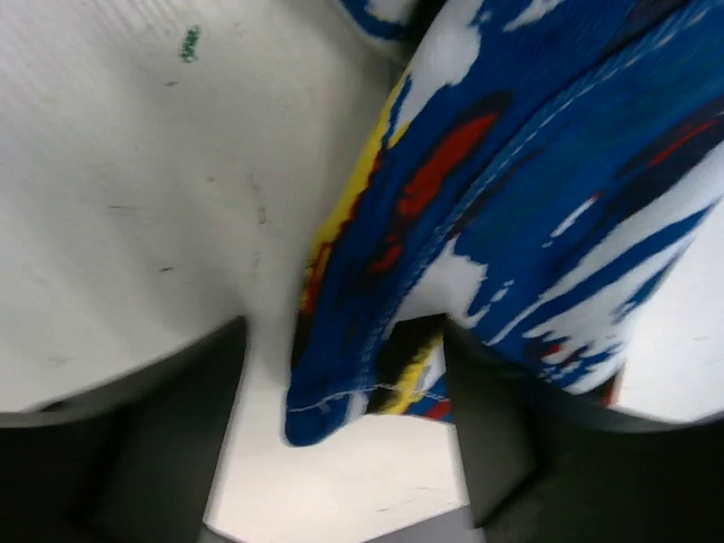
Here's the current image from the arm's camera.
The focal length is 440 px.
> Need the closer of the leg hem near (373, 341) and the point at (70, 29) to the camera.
the point at (70, 29)
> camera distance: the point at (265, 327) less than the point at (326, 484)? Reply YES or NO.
YES
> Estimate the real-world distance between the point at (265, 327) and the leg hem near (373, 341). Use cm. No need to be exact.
roughly 4cm
